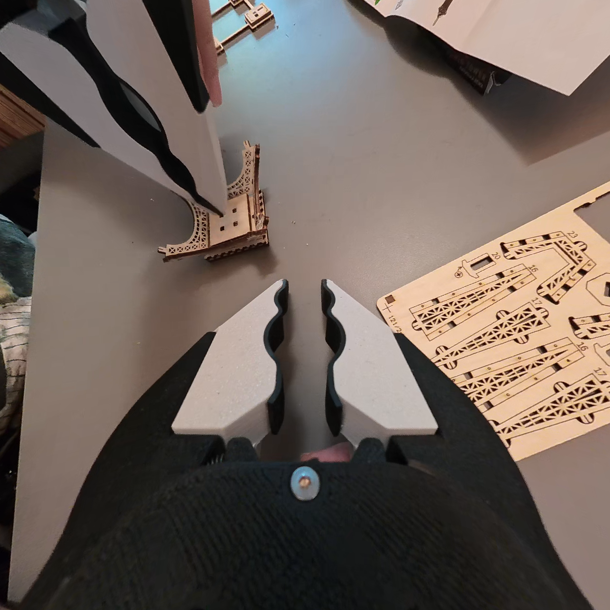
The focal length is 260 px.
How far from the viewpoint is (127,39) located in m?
0.093

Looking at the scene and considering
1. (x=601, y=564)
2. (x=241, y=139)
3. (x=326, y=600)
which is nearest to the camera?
(x=326, y=600)

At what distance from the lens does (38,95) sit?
0.107 m

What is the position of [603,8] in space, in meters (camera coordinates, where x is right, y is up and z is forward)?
(0.133, 0.132, 0.114)

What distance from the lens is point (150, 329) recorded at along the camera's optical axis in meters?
0.186

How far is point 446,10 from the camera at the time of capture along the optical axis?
0.541ft

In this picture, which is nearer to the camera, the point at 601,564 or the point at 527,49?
the point at 601,564

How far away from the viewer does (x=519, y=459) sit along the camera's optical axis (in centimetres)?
11.1

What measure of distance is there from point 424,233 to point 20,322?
0.349 metres

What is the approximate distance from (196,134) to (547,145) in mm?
194

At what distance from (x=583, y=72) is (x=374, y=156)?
10.0 centimetres

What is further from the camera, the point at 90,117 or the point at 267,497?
the point at 90,117

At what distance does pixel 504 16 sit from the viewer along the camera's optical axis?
0.146 metres

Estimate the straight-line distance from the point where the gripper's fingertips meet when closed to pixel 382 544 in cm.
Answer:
12.4

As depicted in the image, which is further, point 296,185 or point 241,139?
point 241,139

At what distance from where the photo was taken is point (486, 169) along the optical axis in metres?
0.154

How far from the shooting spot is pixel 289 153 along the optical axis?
201mm

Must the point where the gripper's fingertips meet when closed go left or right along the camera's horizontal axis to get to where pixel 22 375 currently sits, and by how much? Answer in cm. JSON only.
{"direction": "left", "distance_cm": 25.2}

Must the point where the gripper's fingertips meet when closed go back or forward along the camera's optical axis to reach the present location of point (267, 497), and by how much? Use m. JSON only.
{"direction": "back", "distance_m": 0.105}

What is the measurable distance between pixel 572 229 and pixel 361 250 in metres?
0.106

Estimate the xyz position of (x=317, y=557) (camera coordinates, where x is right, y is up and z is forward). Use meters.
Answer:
(0.002, -0.040, 0.041)

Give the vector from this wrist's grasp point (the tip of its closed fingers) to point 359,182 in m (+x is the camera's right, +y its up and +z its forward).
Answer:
(0.038, 0.070, 0.024)

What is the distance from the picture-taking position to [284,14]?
254mm

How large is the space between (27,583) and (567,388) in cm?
31.2

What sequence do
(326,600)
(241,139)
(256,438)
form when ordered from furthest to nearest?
(241,139) → (256,438) → (326,600)

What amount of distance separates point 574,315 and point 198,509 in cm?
16.6

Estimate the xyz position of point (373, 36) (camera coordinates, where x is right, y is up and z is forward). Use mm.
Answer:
(57, 223, 212)
